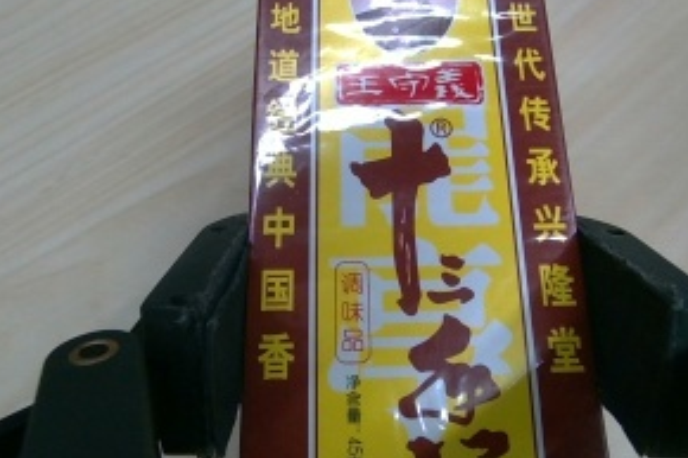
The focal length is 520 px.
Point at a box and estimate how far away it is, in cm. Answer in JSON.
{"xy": [418, 383], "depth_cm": 7.7}
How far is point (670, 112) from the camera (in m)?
0.18
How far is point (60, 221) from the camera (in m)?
0.16
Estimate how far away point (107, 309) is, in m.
0.15
